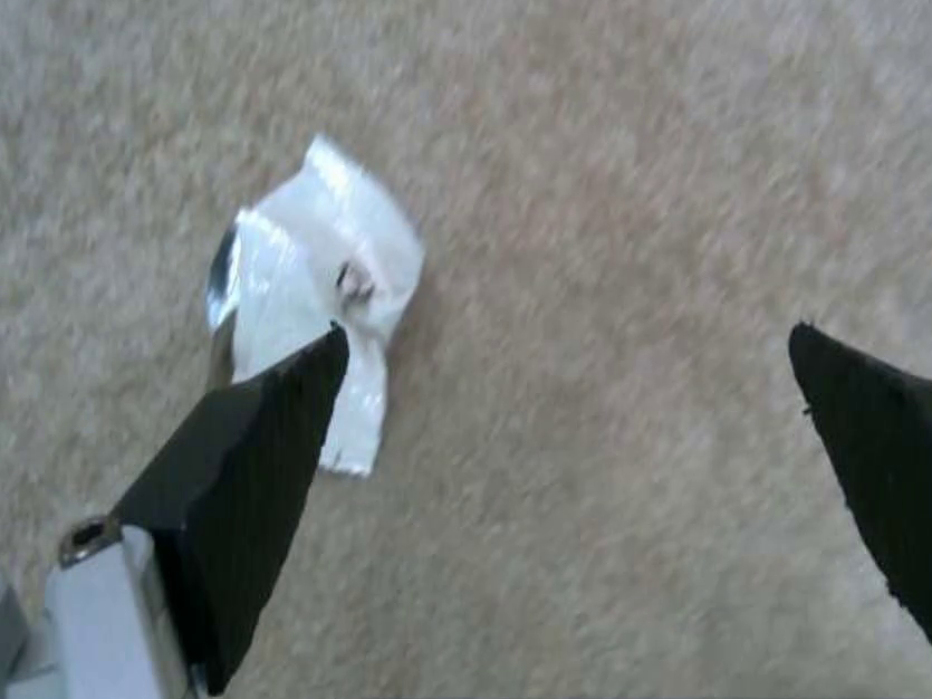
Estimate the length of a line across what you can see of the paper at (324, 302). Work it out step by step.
Real size ≈ 5.5 cm
Opposite edges: (209, 275), (399, 321)
Size in pixels = √((399 - 209)² + (321 - 275)²) = 195 px
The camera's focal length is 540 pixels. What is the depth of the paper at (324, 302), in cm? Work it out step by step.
Distance from the camera = focal length · real size / size in pixels = 540 · 5.5 / 195 = 15.2 cm
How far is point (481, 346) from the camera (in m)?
0.194
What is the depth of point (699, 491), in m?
0.191
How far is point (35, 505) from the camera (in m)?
0.156
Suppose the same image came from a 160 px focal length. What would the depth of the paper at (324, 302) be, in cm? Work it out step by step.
Distance from the camera = focal length · real size / size in pixels = 160 · 5.5 / 195 = 4.5 cm
